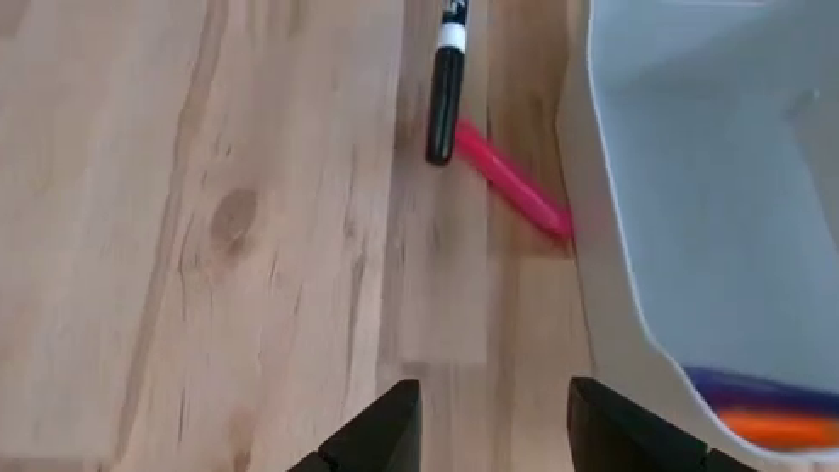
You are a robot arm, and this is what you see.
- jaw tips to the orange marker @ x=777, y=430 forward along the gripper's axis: 8.3 cm
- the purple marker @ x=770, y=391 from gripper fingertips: 16.3 cm
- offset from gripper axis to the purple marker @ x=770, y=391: 11.9 cm right, 5.3 cm down
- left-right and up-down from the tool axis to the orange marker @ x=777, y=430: 11.5 cm right, 6.2 cm down
